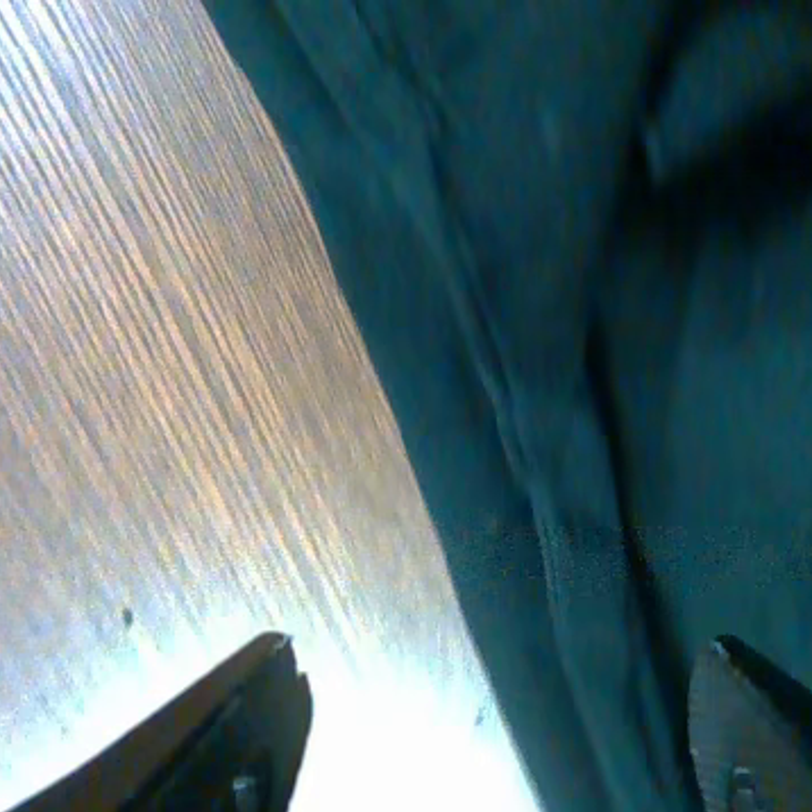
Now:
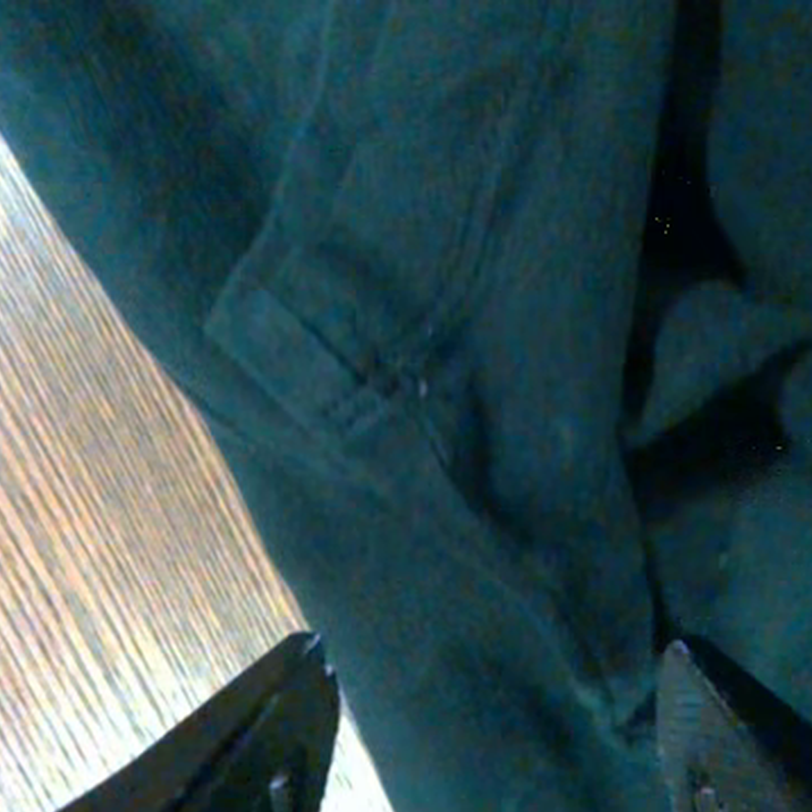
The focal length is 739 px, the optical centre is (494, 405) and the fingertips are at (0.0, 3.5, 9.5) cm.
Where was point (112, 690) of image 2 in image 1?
[208, 386]
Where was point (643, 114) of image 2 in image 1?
out of view
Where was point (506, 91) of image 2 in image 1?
out of view
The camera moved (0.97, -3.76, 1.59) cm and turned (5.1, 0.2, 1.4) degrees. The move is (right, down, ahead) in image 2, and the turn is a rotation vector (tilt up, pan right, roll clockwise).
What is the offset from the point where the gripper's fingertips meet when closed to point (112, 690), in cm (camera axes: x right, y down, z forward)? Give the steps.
In image 1: (208, 386)
Lens distortion: small
Corrected for the turn = (208, 386) rotated by (-5.1, -0.2, -1.4) degrees = (205, 459)
Shift in y = 459 - 690 = -231 px
Pixels from centre = 459 - 405 = 54 px
Depth = (focal length × move down - pixels from centre × move ahead) / shift = (739 × (-3.76) - 54 × 1.59) / (-231) = (-2778.64 - 85.86) / (-231) = -2864.5 / (-231) = 12.4 cm
Right of the camera = (x - centre x) × depth / focal length = (112 - 494) × 12.4 / 739 = -6.4 cm
Down from the camera = (y - centre y) × depth / focal length = (690 - 405) × 12.4 / 739 = 4.8 cm
From the fingertips = (right, down, depth) - fingertips = (-6.4, 4.8, 12.4) - (0.0, 3.5, 9.5) = (-6.4, 1.3, 2.9) cm
Between the fingers? no
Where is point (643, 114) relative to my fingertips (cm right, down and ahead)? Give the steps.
In image 1: out of view, so can't triangulate
Estimated depth ≈ 9.9 cm
Right of the camera = (x - centre x) × depth / focal length = (643 - 494) × 9.9 / 739 = 2.0 cm
Down from the camera = (y - centre y) × depth / focal length = (114 - 405) × 9.9 / 739 = -3.9 cm
From the fingertips = (right, down, depth) - fingertips = (2.0, -3.9, 9.9) - (0.0, 3.5, 9.5) = (2.0, -7.4, 0.4) cm
Between the fingers? no
